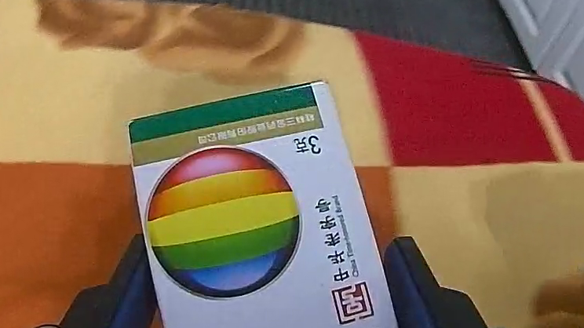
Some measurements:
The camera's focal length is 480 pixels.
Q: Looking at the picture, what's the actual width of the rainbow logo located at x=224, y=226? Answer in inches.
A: Approximately 1.3 in
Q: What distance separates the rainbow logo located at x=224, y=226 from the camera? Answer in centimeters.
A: Approximately 10.5 cm
